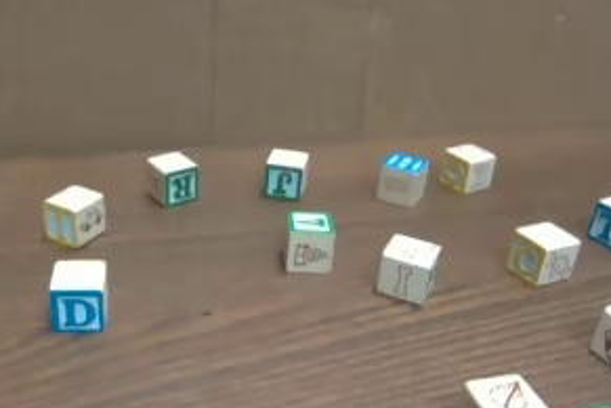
For the white-and-blue cube seen at (80, 274), the stationary target, which direction must the pale cube seen at (412, 257) be moved horizontally in the image? left
Quick one: the pale cube seen at (412, 257) wider than 2 inches? Reply YES or NO. NO
Would the white-and-blue cube seen at (80, 274) be narrow enough for fingers opened to 0.8 inches? Reply YES or NO. NO
